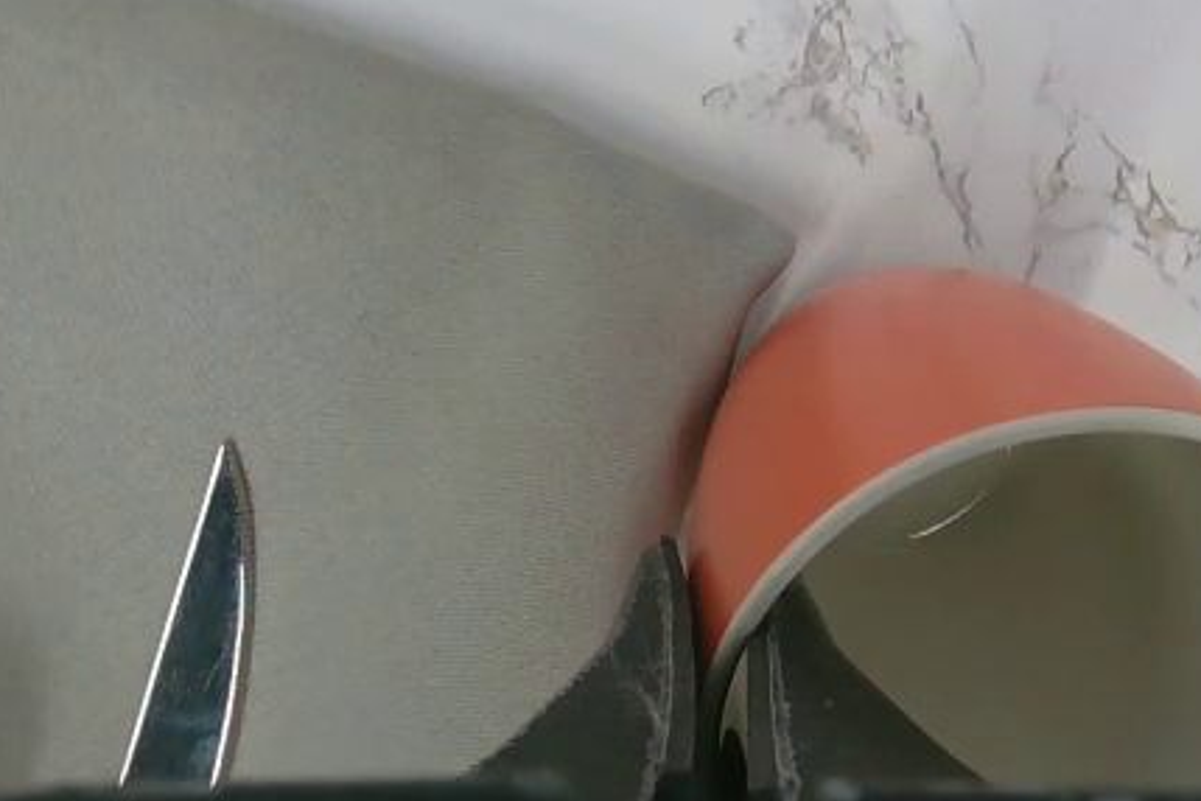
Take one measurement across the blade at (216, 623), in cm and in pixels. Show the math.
Real size ~ 1.3 cm
Endpoints: (171, 610), (247, 632)
Size in pixels = sqrt((247 - 171)**2 + (632 - 610)**2) = 79 px
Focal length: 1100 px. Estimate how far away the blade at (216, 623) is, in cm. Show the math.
Distance from the camera = focal length * real size / size in pixels = 1100 * 1.3 / 79 = 18.1 cm
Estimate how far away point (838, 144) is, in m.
0.206
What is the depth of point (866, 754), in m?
0.081
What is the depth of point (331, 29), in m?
0.185
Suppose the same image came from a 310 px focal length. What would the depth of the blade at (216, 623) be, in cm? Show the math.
Distance from the camera = focal length * real size / size in pixels = 310 * 1.3 / 79 = 5.1 cm
